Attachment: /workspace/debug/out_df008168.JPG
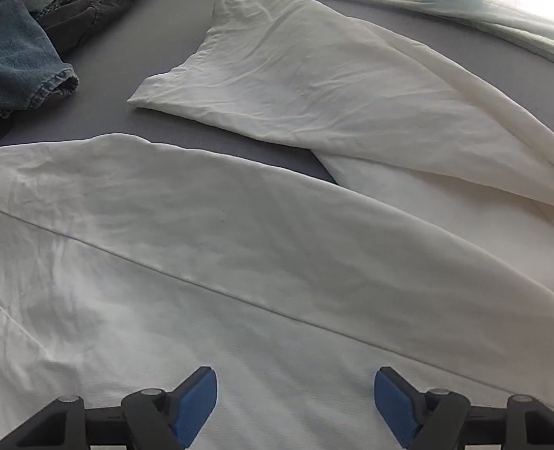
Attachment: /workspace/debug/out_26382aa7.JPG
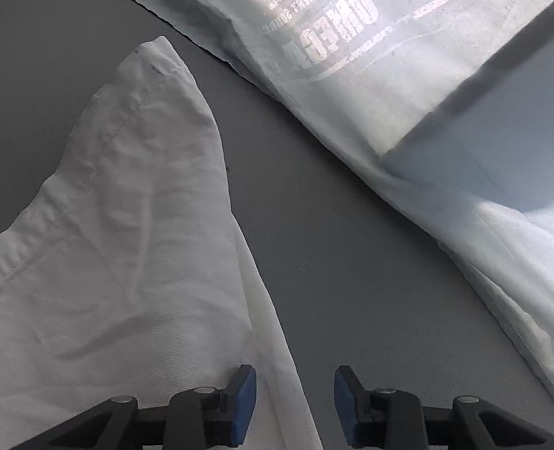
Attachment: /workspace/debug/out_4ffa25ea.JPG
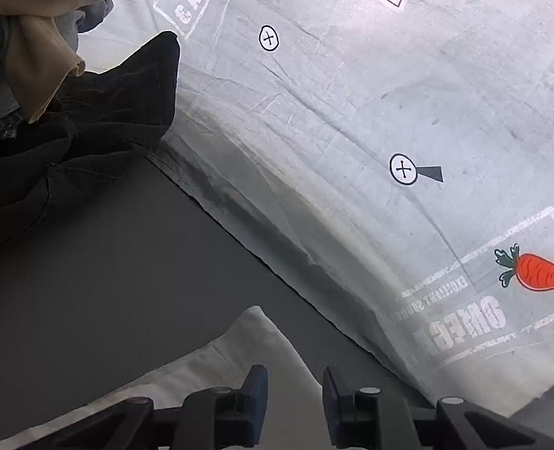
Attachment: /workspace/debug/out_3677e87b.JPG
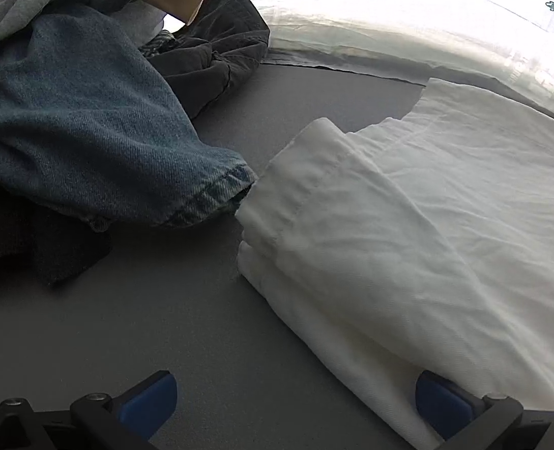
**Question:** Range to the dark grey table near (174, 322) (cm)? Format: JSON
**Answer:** {"value_cm": 18.4}

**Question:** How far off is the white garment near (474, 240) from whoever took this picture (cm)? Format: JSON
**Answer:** {"value_cm": 16.0}

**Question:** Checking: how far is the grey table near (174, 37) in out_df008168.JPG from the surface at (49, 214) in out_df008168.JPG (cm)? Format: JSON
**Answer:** {"value_cm": 29.5}

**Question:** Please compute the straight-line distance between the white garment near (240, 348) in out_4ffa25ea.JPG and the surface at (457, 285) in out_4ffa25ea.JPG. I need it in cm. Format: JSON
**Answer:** {"value_cm": 18.9}

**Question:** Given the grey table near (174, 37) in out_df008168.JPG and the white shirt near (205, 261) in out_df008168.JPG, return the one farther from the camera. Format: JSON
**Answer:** {"value": "grey table"}

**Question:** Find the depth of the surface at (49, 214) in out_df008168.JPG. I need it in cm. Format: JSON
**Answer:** {"value_cm": 24.5}

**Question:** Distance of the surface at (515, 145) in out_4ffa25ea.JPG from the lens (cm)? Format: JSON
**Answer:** {"value_cm": 23.1}

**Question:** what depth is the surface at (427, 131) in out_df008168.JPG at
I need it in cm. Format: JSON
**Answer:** {"value_cm": 21.8}

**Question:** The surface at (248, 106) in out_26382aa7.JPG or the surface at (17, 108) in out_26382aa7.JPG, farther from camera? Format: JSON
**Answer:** {"value": "surface at (248, 106) in out_26382aa7.JPG"}

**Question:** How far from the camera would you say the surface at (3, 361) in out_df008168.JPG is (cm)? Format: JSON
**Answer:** {"value_cm": 18.6}

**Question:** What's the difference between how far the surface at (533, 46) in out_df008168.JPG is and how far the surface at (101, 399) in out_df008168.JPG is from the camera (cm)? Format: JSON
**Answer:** {"value_cm": 19.3}

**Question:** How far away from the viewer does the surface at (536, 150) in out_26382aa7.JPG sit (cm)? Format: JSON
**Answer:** {"value_cm": 19.7}

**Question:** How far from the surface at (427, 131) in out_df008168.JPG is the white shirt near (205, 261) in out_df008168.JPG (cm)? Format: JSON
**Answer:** {"value_cm": 15.4}

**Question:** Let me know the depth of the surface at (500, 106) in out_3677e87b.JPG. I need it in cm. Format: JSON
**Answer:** {"value_cm": 29.2}

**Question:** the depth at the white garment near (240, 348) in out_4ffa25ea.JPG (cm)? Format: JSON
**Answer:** {"value_cm": 25.1}

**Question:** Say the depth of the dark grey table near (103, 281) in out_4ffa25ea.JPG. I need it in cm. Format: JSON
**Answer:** {"value_cm": 28.1}

